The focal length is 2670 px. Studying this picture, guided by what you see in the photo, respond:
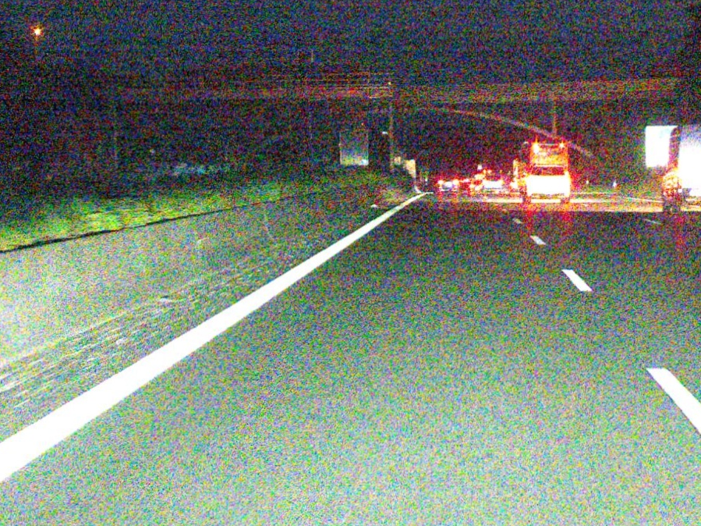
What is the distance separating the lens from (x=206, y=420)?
1628 centimetres

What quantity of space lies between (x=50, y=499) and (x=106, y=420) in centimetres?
372

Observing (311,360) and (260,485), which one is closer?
(260,485)

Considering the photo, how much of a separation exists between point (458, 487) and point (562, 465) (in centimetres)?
110

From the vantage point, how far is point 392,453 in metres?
14.3

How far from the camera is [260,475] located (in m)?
13.3

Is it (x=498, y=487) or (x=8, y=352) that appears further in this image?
(x=8, y=352)

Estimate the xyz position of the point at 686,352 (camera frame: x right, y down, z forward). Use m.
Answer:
(2.71, 0.72, 21.48)

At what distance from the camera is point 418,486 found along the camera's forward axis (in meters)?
12.9

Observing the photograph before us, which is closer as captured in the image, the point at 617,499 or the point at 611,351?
the point at 617,499

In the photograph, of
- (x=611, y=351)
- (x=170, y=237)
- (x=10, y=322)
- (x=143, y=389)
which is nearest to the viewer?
(x=143, y=389)

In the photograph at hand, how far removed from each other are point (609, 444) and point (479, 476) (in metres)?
1.50

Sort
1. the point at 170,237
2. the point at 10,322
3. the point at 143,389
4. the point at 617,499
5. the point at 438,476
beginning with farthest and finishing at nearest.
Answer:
the point at 170,237, the point at 10,322, the point at 143,389, the point at 438,476, the point at 617,499

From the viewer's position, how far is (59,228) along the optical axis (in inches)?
951

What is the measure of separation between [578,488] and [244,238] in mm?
26018

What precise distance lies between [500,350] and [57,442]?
751 centimetres

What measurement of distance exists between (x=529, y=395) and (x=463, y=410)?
1.09 m

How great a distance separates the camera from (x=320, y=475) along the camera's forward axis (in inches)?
527

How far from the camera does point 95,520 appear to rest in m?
11.7

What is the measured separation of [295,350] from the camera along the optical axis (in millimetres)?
22067

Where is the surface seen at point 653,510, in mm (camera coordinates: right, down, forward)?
(1347, 1098, 11898)

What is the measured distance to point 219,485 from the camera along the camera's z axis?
1284 cm

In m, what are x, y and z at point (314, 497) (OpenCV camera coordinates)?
(-0.16, 1.08, 12.48)
